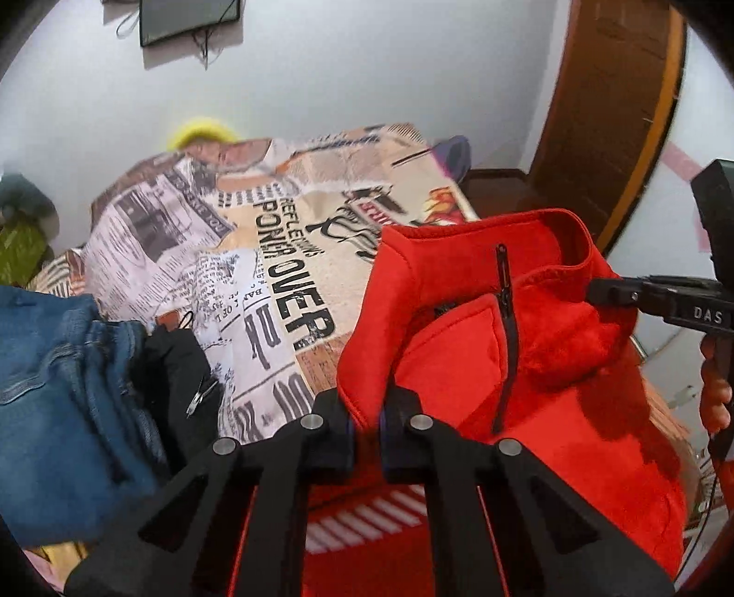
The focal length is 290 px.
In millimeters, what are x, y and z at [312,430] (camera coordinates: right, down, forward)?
(-16, 39, 76)

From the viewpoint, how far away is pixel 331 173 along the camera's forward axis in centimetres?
48.4

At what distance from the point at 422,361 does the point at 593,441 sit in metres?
0.151

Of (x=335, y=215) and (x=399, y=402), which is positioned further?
(x=335, y=215)

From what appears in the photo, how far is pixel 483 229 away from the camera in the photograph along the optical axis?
15.2 centimetres

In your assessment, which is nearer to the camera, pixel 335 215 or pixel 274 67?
pixel 335 215

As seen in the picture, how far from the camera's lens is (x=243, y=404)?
22.4cm

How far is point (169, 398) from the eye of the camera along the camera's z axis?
19.6 centimetres

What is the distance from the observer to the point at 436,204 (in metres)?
0.525

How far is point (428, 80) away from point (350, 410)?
1.517 m

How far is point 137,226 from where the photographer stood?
32.0cm

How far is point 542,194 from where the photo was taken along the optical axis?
1.711 meters

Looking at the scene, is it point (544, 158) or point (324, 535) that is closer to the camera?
point (324, 535)

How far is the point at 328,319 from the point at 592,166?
1938 mm

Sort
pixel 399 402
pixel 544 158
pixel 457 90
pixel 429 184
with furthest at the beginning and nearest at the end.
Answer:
pixel 544 158, pixel 457 90, pixel 429 184, pixel 399 402

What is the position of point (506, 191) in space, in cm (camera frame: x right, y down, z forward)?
(93.3, -71.4, 166.0)

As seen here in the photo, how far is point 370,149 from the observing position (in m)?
0.526

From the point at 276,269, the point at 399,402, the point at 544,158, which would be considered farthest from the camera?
the point at 544,158

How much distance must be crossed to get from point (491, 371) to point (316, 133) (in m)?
1.290

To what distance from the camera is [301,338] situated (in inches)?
9.26

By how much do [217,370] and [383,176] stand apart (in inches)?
17.80

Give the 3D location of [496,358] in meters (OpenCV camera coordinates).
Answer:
(0.069, 0.032, 0.141)

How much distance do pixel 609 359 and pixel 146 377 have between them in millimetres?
383
